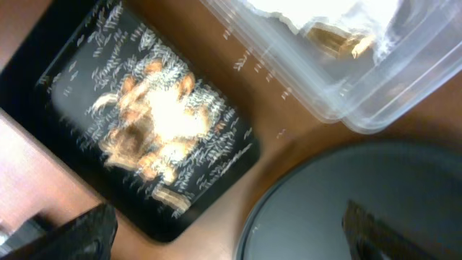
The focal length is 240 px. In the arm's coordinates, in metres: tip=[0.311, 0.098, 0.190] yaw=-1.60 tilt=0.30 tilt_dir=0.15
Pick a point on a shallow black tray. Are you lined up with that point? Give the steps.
Shallow black tray: pixel (58, 29)
Spot straight below the gripper: (240, 132)
Offset right in the image ≈ -0.215 m
Offset up in the image ≈ 0.120 m
Image right, in the arm's axes = (cos(yaw), sin(yaw)) = (cos(-1.60), sin(-1.60)) = (-0.029, -1.000)
Image up, in the arm's axes = (-sin(yaw), cos(yaw)) = (1.000, -0.029)
Move = offset right * image right + offset up * image up = -0.215 * (-0.029, -1.000) + 0.120 * (1.000, -0.029) = (0.126, 0.212) m
New position = tip + move = (0.311, 0.098) + (0.126, 0.212) = (0.437, 0.310) m
Distance to move = sqrt(0.126^2 + 0.212^2) = 0.247 m
Lined up (within 0.02 m)? 0.247 >= 0.02, so no
